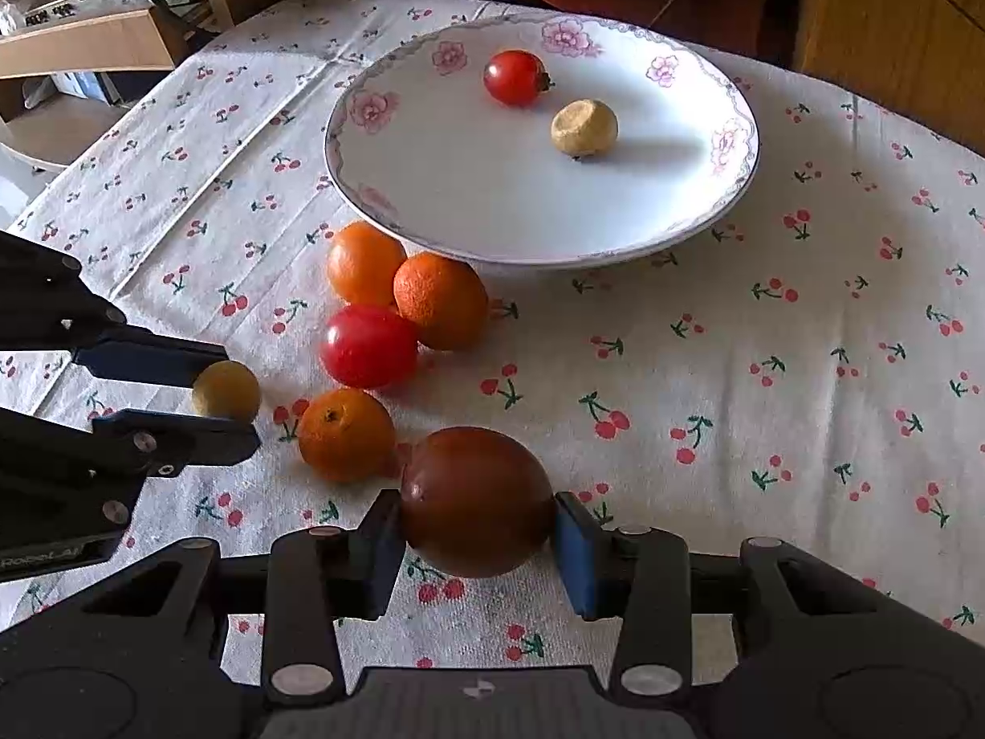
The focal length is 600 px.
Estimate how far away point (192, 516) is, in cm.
18.9
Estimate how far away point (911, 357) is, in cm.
18.6
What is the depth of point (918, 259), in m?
0.21
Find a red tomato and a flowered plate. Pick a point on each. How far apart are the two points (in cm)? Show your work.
Red tomato: at (368, 343), depth ~ 19.3 cm
Flowered plate: at (449, 169), depth ~ 25.7 cm
Offset in the image plane ~ 8.3 cm
Depth offset = 25.7 - 19.3 = 6.4 cm
Distance = sqrt(offset in the image plane**2 + depth offset**2) = sqrt(8.3**2 + 6.4**2) = 10.5 cm
